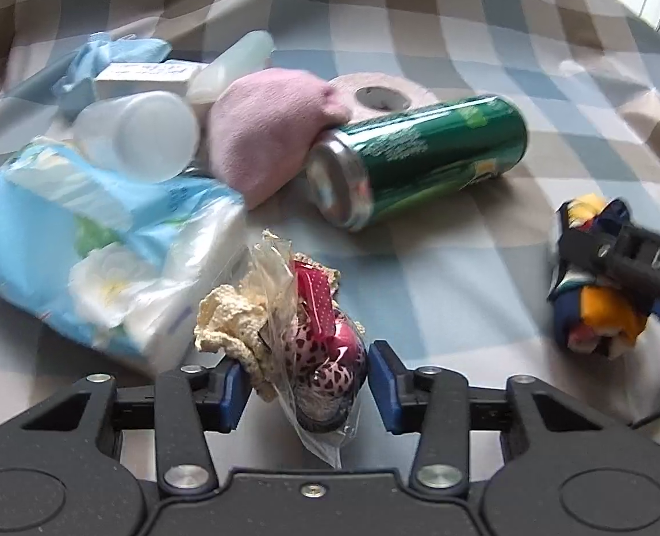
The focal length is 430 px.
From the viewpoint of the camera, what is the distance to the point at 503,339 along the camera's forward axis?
19.9cm

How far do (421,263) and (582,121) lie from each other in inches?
10.78

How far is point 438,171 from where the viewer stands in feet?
0.72

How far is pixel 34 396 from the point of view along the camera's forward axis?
6.12 inches

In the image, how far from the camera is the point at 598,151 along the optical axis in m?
0.32

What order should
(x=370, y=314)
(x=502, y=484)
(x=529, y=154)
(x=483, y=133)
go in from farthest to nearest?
(x=529, y=154)
(x=483, y=133)
(x=370, y=314)
(x=502, y=484)

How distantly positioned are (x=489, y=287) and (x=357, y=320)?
0.07 m

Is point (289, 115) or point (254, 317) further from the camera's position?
point (289, 115)

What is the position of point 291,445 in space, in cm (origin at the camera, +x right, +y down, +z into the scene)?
(-1.5, 7.1, 16.2)

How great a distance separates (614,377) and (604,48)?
47.3 cm

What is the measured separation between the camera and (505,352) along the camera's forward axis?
0.637 feet

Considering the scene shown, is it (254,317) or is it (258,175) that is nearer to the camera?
(254,317)

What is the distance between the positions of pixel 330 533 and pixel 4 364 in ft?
0.64

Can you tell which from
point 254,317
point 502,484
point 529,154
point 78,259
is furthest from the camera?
point 529,154

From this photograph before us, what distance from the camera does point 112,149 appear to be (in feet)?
0.56

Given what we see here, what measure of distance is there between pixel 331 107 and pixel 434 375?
15.6cm

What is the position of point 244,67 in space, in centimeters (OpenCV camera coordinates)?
(-5.5, -13.1, 25.5)

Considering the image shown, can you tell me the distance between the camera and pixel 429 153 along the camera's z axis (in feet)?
0.70

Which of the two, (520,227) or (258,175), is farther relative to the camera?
(520,227)

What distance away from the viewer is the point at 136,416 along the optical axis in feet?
0.29

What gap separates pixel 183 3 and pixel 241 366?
40.4 cm

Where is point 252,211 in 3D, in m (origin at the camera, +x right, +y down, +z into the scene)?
(-0.043, -0.031, 0.235)

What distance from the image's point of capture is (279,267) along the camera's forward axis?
0.14m
